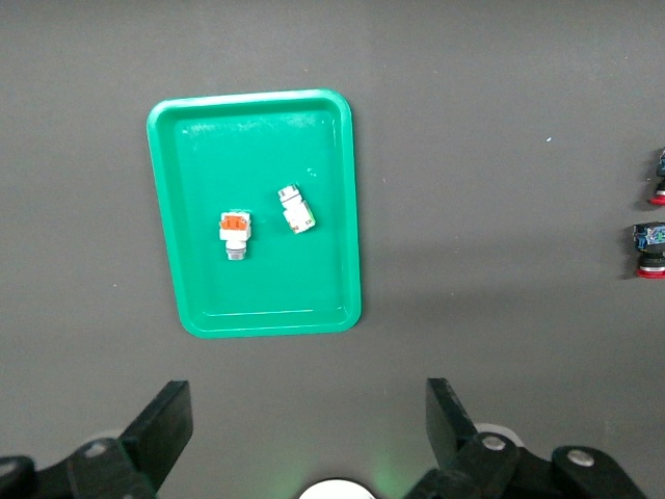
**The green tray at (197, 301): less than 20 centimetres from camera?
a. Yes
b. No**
b. No

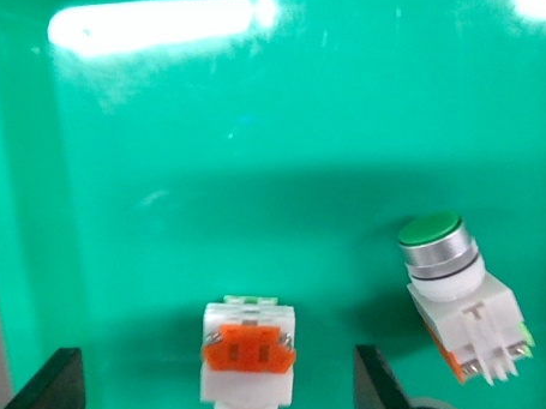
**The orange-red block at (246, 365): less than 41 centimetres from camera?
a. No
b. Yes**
b. Yes

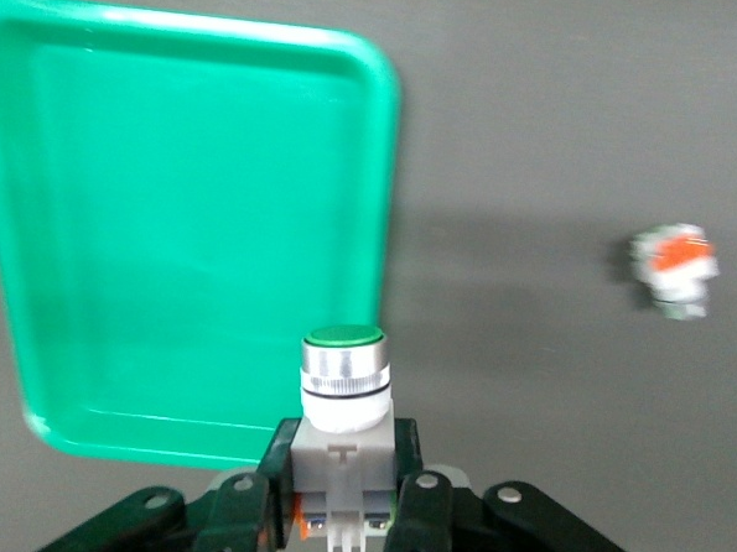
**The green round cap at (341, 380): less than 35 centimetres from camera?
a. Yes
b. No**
a. Yes

